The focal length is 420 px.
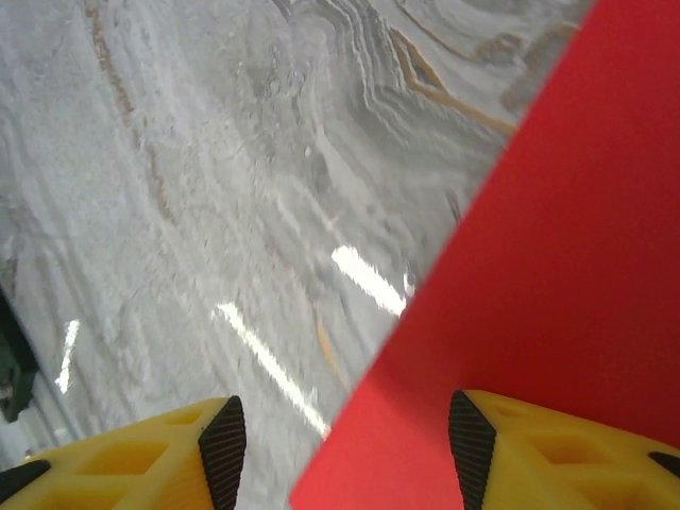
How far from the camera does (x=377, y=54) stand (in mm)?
106

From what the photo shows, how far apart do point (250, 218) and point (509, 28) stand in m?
0.092

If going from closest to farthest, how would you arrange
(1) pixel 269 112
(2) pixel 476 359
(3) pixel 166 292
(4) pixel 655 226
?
1. (4) pixel 655 226
2. (2) pixel 476 359
3. (1) pixel 269 112
4. (3) pixel 166 292

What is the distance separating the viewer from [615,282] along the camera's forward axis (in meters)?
0.078

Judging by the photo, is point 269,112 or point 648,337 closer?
point 648,337

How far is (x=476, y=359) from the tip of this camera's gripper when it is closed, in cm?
3.2

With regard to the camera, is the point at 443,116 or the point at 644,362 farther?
the point at 443,116

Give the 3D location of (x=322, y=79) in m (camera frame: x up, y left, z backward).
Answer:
(0.050, 0.005, -0.117)

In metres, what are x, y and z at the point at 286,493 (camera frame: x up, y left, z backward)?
(-0.084, 0.020, -0.146)

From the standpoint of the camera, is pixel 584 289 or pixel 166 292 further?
pixel 166 292

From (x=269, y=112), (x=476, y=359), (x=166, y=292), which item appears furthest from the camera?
(x=166, y=292)

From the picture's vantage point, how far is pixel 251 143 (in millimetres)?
136

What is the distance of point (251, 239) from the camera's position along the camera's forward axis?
0.463 ft

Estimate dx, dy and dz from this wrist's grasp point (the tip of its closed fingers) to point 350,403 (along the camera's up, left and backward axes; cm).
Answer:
(-0.8, -0.1, -2.8)

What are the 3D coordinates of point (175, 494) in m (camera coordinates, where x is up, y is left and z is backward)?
(-0.035, 0.025, -0.061)

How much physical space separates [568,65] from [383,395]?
8.8 centimetres

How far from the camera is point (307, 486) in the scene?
0.447 feet

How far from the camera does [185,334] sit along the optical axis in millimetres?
171

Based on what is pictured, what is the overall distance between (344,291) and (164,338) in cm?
10.2

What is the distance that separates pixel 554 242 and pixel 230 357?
0.388 ft

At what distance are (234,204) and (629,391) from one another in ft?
0.398

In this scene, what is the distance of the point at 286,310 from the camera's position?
0.444 feet

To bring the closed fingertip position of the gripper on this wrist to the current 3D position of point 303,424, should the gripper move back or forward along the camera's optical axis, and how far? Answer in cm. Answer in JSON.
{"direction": "forward", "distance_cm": 4.4}

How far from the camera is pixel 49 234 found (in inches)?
9.47

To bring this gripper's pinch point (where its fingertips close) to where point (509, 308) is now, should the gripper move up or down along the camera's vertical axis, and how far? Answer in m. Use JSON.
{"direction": "up", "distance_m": 0.024}

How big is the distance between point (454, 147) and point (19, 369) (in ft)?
1.047

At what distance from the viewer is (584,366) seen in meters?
0.082
